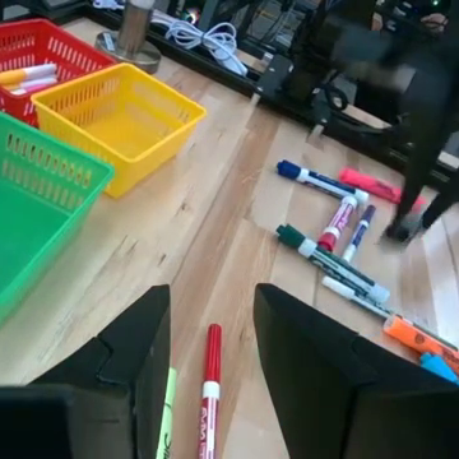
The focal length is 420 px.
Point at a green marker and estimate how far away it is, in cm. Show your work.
Position in the image: (338, 269)
Edge pixels: (277, 228), (384, 300)
Apparent size = √((384 − 277)² + (300 − 228)²) = 129 px
True size ≈ 12.1 cm
Depth = focal length × true size / apparent size = 420 × 12.1 / 129 = 39.4 cm
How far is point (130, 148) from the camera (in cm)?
45.1
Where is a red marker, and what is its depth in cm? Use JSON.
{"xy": [211, 388], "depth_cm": 27.3}
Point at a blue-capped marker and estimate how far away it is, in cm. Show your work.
Position in the image: (305, 176)
Edge pixels: (277, 165), (366, 200)
Apparent size = √((366 − 277)² + (200 − 165)²) = 96 px
True size ≈ 11.9 cm
Depth = focal length × true size / apparent size = 420 × 11.9 / 96 = 52.1 cm
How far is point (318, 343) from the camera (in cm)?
7.2
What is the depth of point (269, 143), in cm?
56.4
